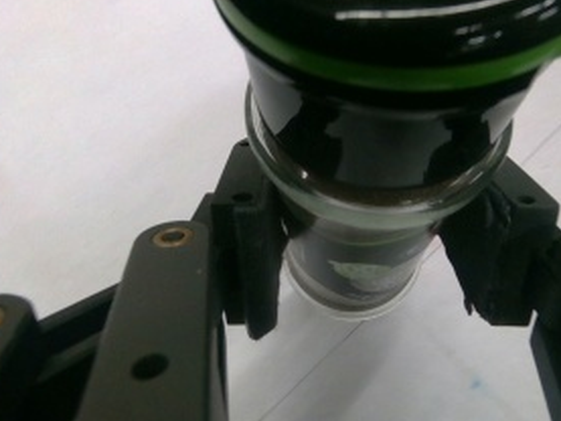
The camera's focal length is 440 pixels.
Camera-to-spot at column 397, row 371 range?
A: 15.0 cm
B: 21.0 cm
A
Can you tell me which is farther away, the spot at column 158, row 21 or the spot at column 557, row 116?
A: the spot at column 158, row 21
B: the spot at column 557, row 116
A
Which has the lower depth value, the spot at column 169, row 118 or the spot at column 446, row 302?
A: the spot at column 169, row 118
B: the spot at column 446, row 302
B
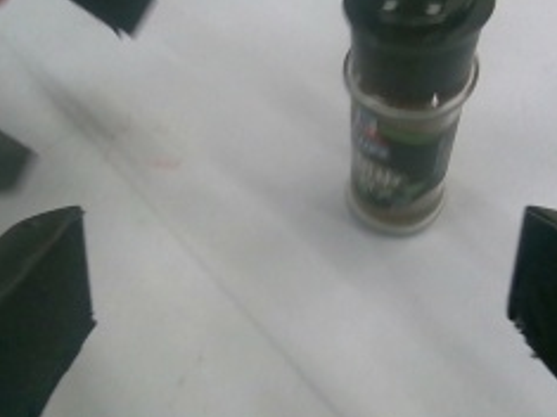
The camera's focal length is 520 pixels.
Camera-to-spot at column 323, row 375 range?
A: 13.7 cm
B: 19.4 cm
B
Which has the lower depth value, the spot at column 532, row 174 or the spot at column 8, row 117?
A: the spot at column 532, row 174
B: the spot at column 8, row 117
A
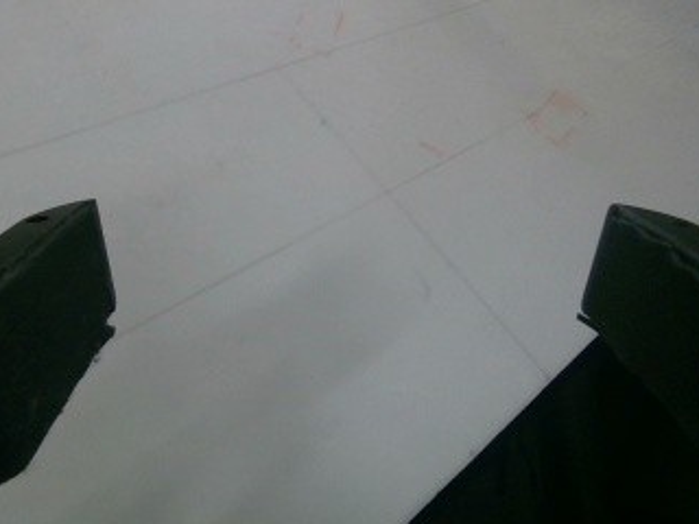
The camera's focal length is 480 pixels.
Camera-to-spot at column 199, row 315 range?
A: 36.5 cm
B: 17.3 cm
B
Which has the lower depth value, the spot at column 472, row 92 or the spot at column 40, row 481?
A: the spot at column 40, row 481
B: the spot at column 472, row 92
A
